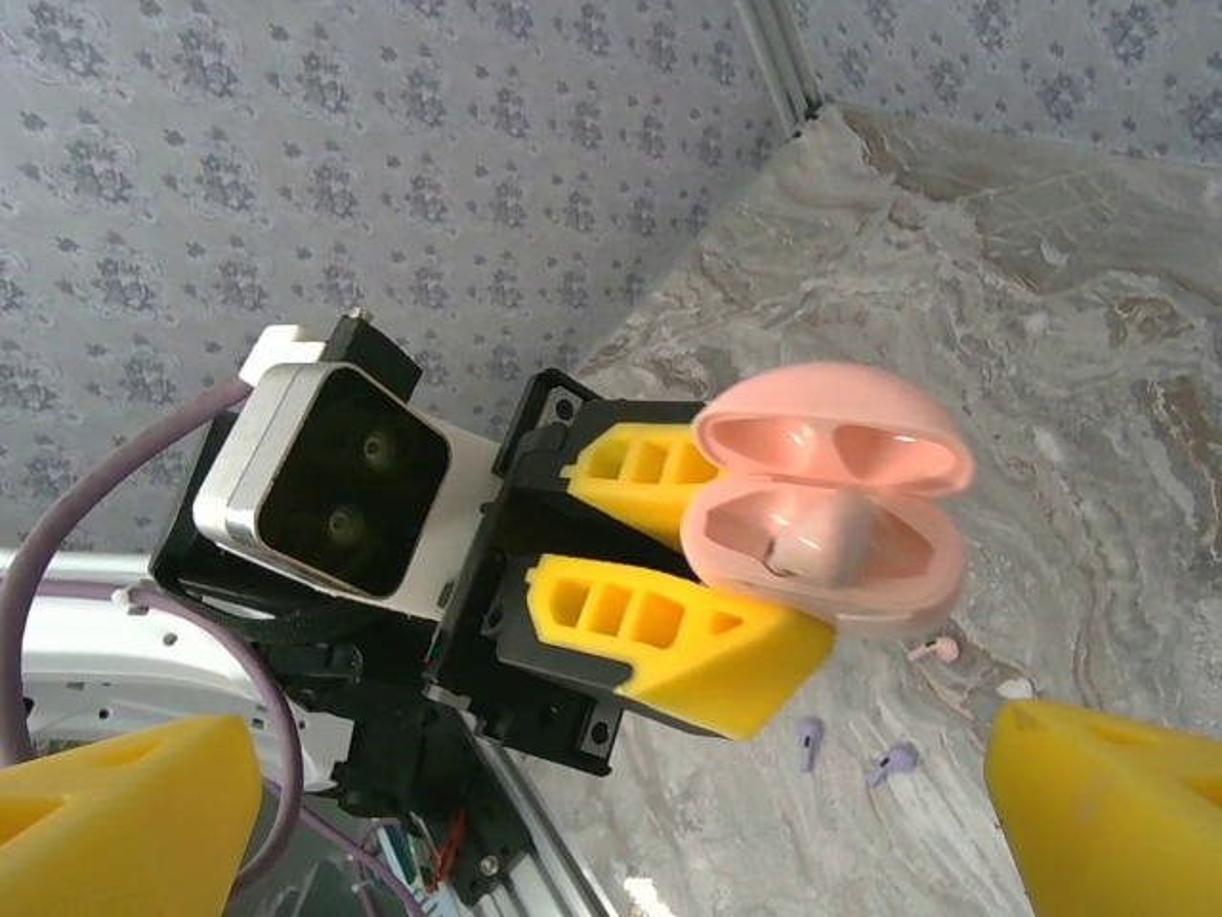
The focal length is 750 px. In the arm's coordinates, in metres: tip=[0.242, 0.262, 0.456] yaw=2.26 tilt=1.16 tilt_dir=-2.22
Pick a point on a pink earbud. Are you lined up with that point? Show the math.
Pink earbud: pixel (821, 549)
Spot straight below the gripper: below the image
Error right in the image ≈ 0.025 m
Error up in the image ≈ 0.033 m
Image right, in the arm's axes = (cos(yaw), sin(yaw)) = (cos(2.26), sin(2.26)) = (-0.636, 0.772)
Image up, in the arm's axes = (-sin(yaw), cos(yaw)) = (-0.772, -0.636)
Move = error right · image right + error up · image up = 0.025 · (-0.636, 0.772) + 0.033 · (-0.772, -0.636) = (-0.041, -0.002) m
New position = tip + move = (0.242, 0.262) + (-0.041, -0.002) = (0.201, 0.260) m
Distance to move = √((-0.041)² + (-0.002)²) = 0.041 m
Lined up (within 0.02 m)? 0.041 ≥ 0.02, so no
